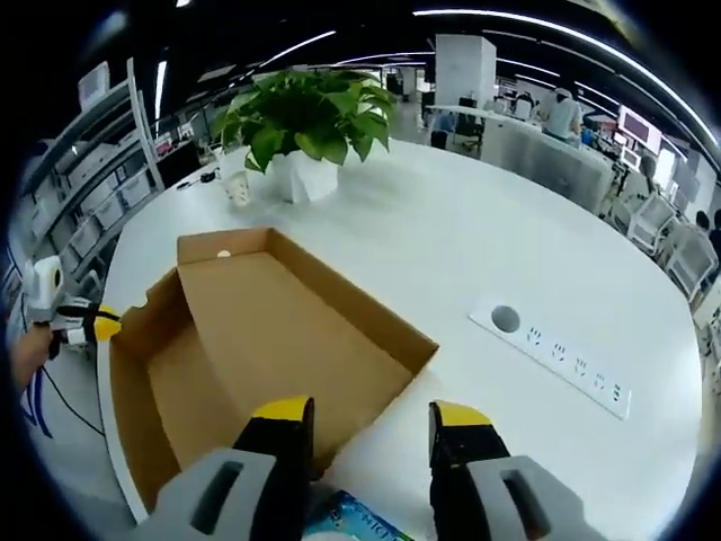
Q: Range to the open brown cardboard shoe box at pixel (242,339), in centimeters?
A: Approximately 18.3 centimeters.
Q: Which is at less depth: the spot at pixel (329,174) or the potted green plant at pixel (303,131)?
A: The nearer one is the potted green plant at pixel (303,131).
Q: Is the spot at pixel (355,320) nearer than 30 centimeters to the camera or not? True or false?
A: true
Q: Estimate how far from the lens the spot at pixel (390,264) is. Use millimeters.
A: It's about 340 millimeters away.
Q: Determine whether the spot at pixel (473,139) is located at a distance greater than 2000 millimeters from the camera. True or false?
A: true
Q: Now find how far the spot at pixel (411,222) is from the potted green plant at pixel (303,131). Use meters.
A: roughly 0.253 meters
